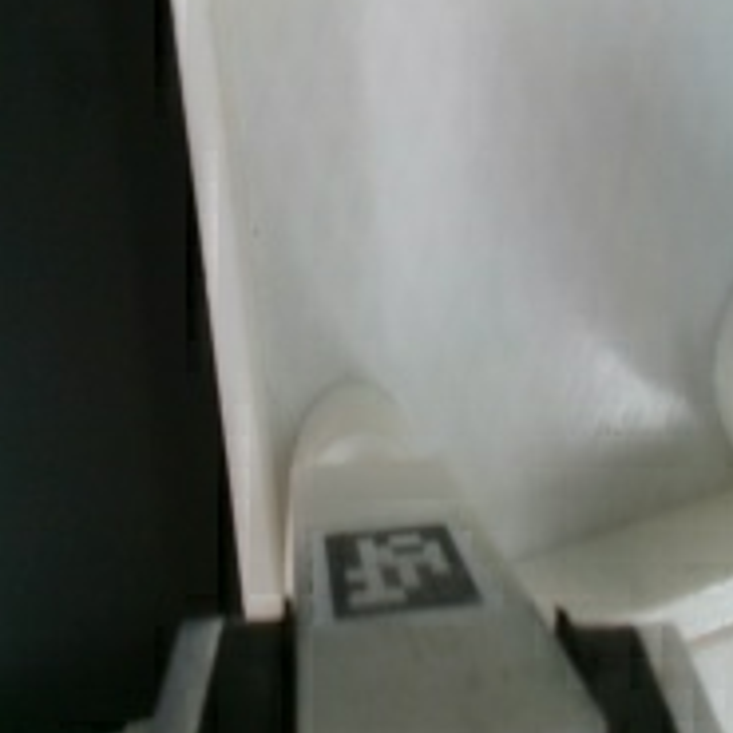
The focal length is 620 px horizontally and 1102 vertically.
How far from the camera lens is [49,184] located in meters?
0.145

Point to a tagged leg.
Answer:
[402,552]

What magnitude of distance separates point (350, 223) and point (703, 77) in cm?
9.3

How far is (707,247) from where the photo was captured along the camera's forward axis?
0.542 feet

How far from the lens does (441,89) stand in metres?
0.152

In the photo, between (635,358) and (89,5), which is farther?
(635,358)

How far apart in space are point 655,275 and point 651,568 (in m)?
0.043

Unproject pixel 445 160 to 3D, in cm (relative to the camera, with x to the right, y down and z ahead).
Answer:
(2.0, -2.9, 15.4)

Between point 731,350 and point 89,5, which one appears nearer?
point 89,5

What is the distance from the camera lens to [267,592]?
0.439 ft

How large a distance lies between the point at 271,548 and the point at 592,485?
0.090 meters

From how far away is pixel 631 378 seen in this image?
0.168m

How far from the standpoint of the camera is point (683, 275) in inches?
6.51

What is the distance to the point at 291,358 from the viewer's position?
0.512 ft

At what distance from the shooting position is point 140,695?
16.3cm

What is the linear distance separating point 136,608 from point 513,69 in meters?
0.121

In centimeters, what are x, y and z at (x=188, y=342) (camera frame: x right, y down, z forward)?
(-4.3, -0.3, 15.3)
